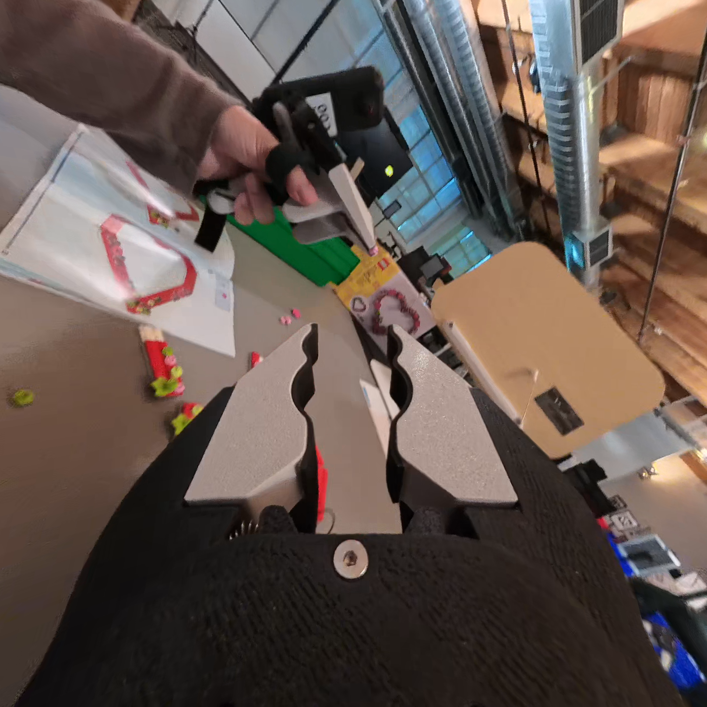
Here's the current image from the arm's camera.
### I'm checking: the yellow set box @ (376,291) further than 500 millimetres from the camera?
yep

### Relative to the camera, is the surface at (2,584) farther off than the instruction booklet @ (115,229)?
nope

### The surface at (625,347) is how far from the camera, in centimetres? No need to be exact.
47 centimetres

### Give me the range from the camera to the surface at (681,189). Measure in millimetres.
2826 millimetres

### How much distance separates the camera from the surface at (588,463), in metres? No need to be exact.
4.45 metres

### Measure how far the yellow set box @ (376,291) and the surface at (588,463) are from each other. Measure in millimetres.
5449 millimetres

